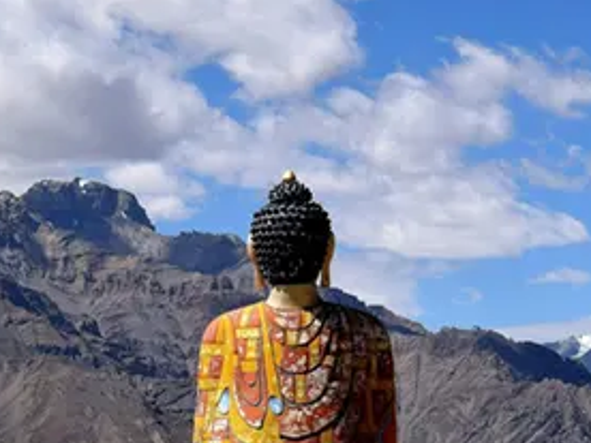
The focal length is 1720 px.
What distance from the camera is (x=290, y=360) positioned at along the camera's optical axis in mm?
16249

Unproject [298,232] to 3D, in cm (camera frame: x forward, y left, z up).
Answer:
(1671, -3, -11)

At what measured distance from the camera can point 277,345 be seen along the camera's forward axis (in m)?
16.3

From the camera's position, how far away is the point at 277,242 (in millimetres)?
16731

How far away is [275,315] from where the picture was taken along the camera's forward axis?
16.6 metres

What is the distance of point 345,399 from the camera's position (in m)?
16.1

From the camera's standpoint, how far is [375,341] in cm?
1654

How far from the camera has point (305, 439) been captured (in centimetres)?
1589

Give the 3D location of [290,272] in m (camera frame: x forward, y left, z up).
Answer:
(16.69, 0.05, -0.50)

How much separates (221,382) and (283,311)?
2.98 feet

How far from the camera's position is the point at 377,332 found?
16.7 meters

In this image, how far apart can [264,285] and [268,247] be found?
0.51m

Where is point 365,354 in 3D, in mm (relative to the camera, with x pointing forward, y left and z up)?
(16383, -665, -1269)

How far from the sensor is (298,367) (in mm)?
16230
